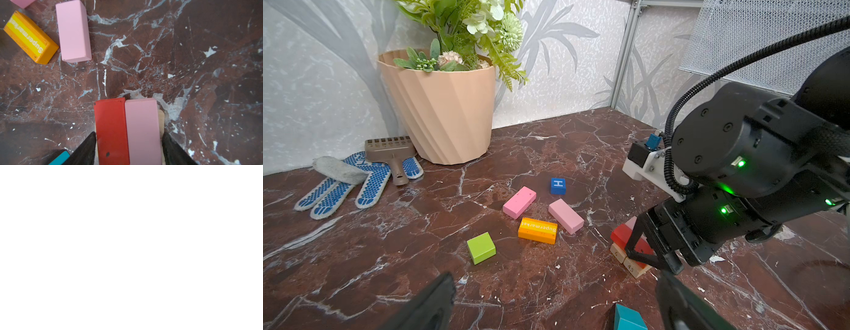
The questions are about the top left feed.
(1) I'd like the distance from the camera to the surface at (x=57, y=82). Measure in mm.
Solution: 122
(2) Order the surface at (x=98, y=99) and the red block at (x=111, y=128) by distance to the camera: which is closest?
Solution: red block at (x=111, y=128)
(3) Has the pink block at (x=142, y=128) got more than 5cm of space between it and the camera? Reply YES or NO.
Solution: YES
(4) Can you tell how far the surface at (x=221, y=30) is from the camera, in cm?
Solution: 10.5
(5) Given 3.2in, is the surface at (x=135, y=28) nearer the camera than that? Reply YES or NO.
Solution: NO
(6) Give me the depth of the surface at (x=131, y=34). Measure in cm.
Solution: 11.3
